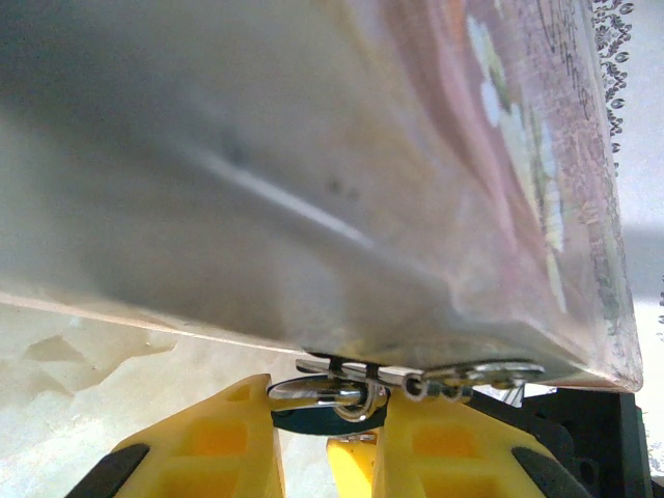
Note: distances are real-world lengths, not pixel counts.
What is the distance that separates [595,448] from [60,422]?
0.559 feet

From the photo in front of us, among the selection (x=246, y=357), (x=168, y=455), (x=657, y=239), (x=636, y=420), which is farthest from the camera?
(x=657, y=239)

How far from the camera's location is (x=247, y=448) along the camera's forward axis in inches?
2.48

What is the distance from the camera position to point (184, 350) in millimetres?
154

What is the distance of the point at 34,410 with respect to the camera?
0.381 ft

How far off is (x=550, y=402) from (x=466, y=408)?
10.2 centimetres

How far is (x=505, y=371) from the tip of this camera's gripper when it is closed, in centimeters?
4.8

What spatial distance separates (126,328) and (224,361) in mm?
47

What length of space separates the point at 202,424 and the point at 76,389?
7.8 cm

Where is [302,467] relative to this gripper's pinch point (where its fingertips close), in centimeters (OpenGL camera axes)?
(-1.3, -8.3, -12.7)

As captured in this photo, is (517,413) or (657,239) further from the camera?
(657,239)

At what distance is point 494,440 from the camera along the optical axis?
6.5 centimetres

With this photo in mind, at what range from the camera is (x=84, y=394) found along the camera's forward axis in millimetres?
127

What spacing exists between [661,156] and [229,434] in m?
0.677

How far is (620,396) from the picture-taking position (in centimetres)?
13.8

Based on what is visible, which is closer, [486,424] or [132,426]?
[486,424]

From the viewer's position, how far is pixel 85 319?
4.94 inches

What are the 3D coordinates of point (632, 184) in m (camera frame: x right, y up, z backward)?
(0.427, 0.095, -0.561)

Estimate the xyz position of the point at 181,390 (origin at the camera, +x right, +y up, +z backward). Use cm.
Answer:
(-5.5, -5.3, -15.5)

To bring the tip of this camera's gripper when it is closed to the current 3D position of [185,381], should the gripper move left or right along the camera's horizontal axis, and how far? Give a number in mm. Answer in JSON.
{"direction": "left", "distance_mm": 55}

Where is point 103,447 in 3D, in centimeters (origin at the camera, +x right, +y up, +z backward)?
(-7.3, -6.4, -13.3)

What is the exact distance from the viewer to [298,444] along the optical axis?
0.215m

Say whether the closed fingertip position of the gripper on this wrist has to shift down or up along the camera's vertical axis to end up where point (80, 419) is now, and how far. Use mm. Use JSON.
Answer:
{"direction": "down", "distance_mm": 18}

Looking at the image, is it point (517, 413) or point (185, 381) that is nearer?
point (517, 413)

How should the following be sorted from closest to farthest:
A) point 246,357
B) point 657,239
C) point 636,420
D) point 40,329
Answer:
1. point 40,329
2. point 636,420
3. point 246,357
4. point 657,239

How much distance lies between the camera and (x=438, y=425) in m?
0.071

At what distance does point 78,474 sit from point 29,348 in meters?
0.045
